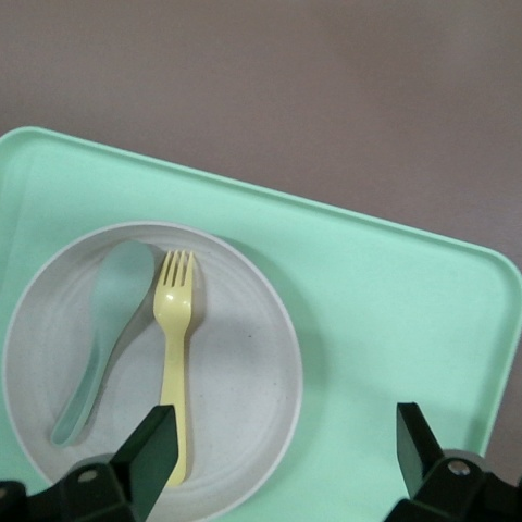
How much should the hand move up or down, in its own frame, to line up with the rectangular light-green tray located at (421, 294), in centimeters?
Shift 2.6cm up.

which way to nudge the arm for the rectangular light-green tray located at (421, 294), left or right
Right, that's it.

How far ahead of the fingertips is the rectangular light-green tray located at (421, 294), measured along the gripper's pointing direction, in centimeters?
11.7cm or so.

